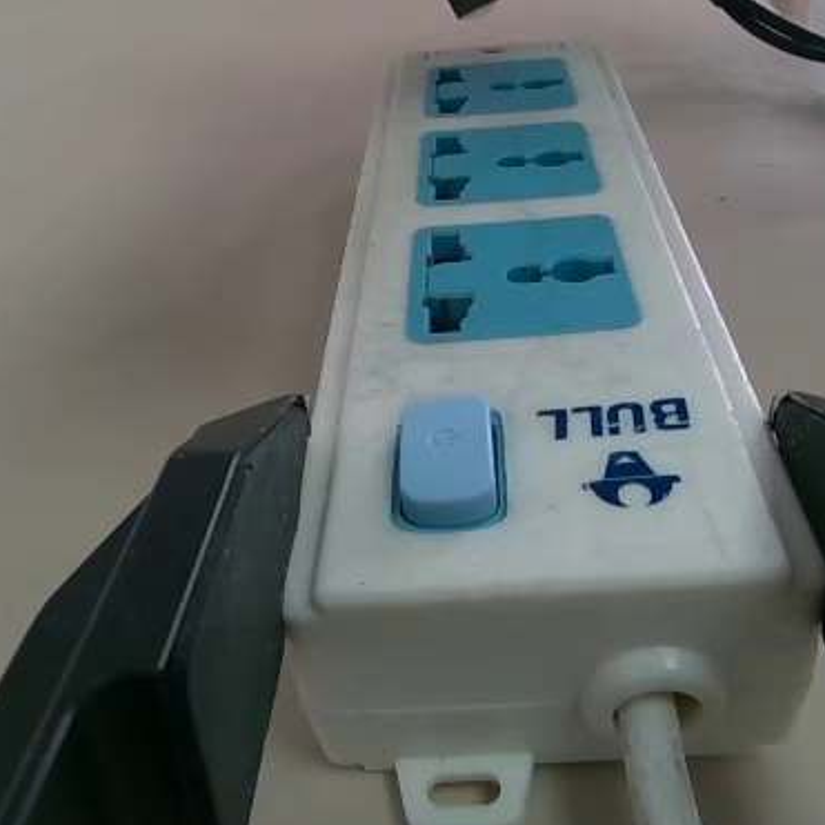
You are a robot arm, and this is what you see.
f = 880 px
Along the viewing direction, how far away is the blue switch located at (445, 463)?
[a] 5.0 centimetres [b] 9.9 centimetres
[b] 9.9 centimetres
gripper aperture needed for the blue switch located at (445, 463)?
1.2 centimetres
